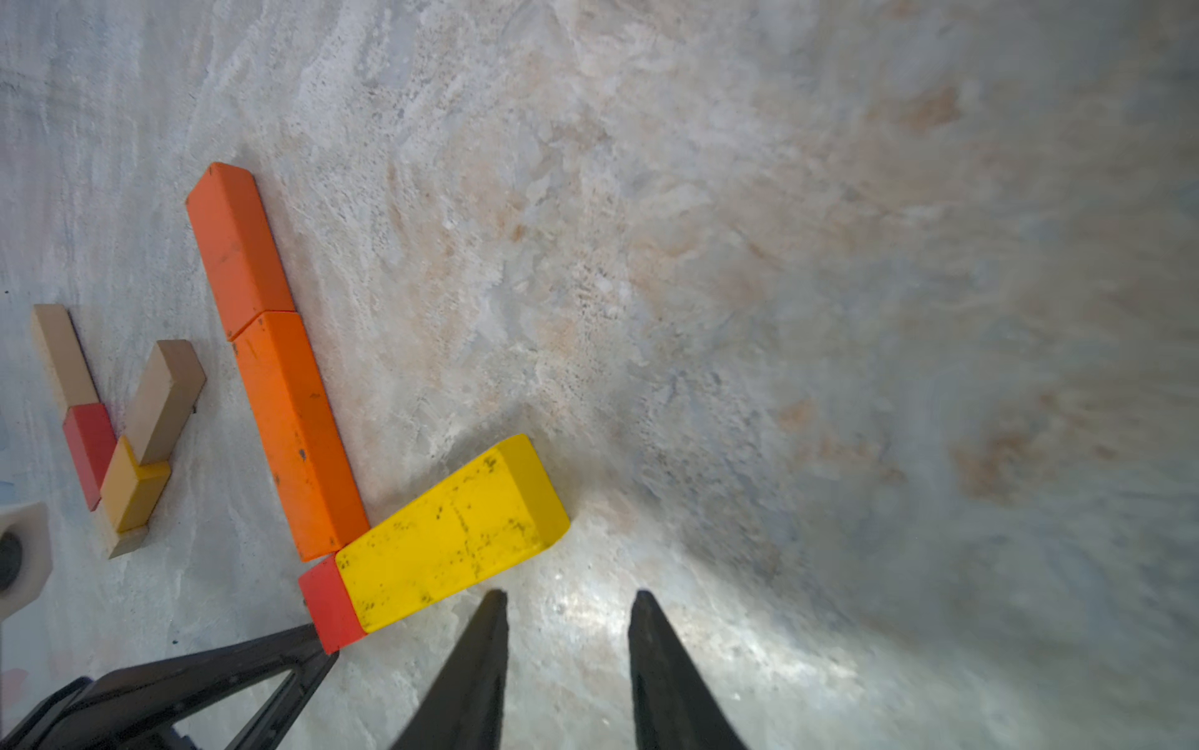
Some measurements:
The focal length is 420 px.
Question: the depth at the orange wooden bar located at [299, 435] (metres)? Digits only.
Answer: 0.157

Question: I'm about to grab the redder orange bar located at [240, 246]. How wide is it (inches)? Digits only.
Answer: 1.2

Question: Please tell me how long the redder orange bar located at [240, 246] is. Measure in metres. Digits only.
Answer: 0.060

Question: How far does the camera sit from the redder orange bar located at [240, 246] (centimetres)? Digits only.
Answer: 16.3

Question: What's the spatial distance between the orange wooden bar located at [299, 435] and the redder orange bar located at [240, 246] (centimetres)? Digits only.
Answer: 7.3

